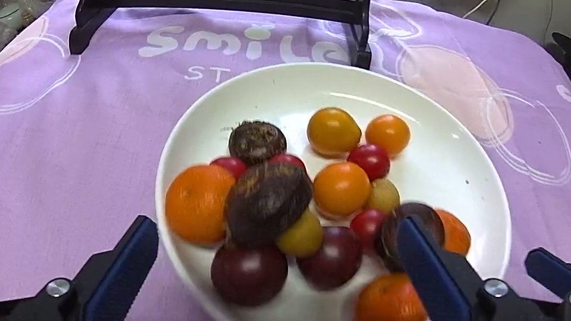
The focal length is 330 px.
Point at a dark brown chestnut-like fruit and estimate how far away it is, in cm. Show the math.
Location: (268, 203)
Endpoints: (238, 178), (289, 228)
Apparent span = sqrt((289 - 238)^2 + (228 - 178)^2) = 71 px
Physical span ≈ 3.4 cm
Depth = focal length * physical span / apparent span = 330 * 3.4 / 71 = 15.8 cm
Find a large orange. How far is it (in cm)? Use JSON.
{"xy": [196, 203], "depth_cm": 16.5}
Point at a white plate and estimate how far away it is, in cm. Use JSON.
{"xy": [454, 127], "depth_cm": 26.2}
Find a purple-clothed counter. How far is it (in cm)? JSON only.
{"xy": [14, 166], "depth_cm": 21.0}
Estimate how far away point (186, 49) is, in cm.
33.9
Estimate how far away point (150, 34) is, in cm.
36.6
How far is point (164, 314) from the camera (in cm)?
16.5
